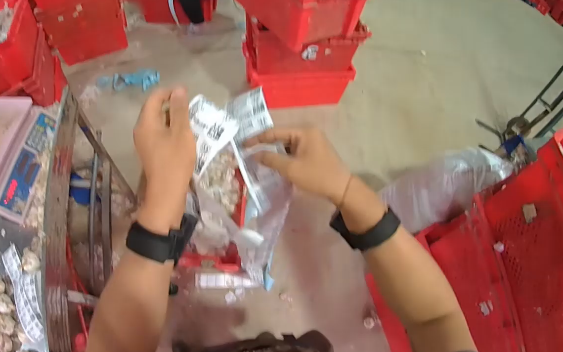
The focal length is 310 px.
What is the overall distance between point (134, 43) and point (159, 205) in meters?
2.30

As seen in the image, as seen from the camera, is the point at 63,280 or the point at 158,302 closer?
the point at 158,302

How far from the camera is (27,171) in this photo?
0.62m

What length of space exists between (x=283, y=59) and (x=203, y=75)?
74.8cm

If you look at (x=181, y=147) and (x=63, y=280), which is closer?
(x=181, y=147)

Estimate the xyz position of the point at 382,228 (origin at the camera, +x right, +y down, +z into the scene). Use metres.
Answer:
(0.114, 0.057, 0.324)

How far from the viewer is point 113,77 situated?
5.781 feet

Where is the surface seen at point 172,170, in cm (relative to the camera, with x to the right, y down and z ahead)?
(-11.0, -0.6, 29.3)

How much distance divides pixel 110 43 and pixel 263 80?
1.27 m

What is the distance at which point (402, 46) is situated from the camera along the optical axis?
264.4 cm

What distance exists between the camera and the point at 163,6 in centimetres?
200.0

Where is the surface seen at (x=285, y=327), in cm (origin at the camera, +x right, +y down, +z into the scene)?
(3.3, 71.0, 130.9)

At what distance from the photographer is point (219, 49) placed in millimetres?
2145

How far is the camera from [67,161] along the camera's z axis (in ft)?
2.30

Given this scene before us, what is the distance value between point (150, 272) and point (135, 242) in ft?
0.12

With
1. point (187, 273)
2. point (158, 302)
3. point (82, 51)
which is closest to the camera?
point (158, 302)

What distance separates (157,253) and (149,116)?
145 mm

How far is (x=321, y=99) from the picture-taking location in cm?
193.5

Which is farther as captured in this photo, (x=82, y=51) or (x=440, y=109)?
(x=440, y=109)

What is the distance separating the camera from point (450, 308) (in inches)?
11.52

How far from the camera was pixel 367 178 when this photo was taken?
67.76 inches

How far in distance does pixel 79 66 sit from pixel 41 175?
5.322 ft

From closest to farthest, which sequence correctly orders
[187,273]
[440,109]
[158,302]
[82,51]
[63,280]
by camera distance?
[158,302] < [63,280] < [187,273] < [82,51] < [440,109]
